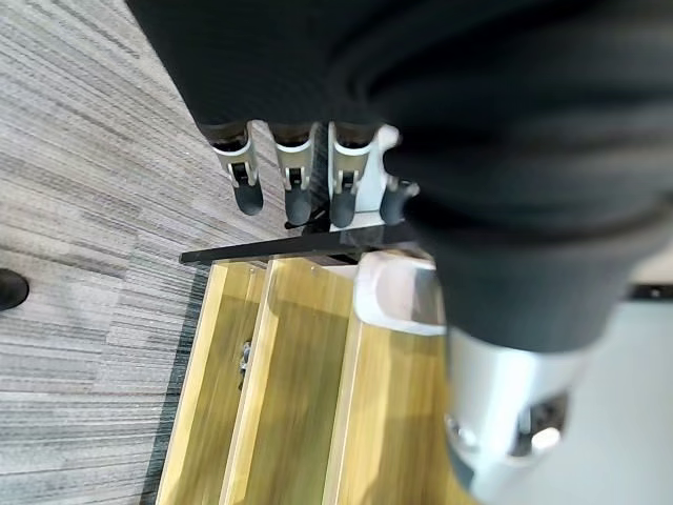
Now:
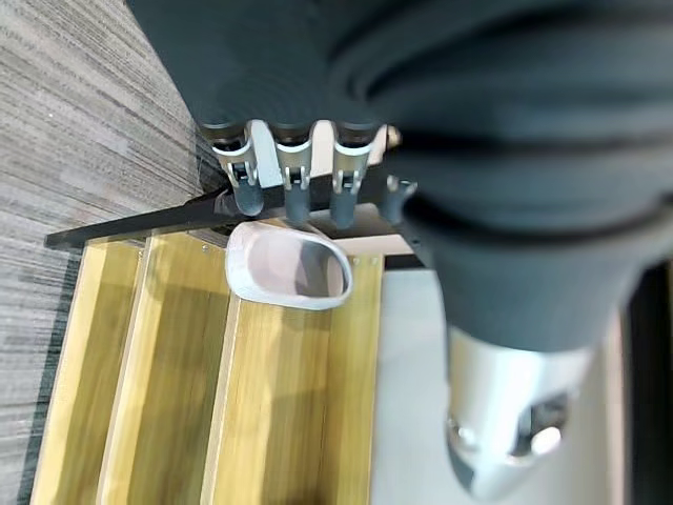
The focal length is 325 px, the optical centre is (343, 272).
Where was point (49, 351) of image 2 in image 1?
[178, 351]
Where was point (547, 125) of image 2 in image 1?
on the gripper
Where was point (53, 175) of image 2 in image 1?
[187, 203]
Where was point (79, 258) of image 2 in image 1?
[204, 273]
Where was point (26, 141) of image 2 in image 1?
[170, 176]
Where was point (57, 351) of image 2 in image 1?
[184, 351]
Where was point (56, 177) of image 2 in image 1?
[189, 204]
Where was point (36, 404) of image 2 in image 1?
[165, 395]
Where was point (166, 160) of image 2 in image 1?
[271, 186]
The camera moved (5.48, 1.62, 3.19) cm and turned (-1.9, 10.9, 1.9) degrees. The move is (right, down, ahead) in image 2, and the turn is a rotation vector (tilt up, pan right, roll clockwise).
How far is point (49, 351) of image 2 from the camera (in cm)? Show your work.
In image 1: (178, 351)
Lens distortion: small
Corrected for the turn = (178, 351) rotated by (1.9, -10.9, -1.9) degrees = (96, 356)
Disparity in x = 96 - 49 = 47 px
Pixels from centre = 96 - 343 = -247 px
Depth = (focal length · move right - pixels from centre · move ahead) / disparity = (325 · 5.48 - (-247) · 3.19) / 47 = (1781 - (-787.93)) / 47 = 2568.93 / 47 = 54.7 cm
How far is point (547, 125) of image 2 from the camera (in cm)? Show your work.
In image 1: it moves with the camera, so can't triangulate
Estimated depth ≈ 5.0 cm
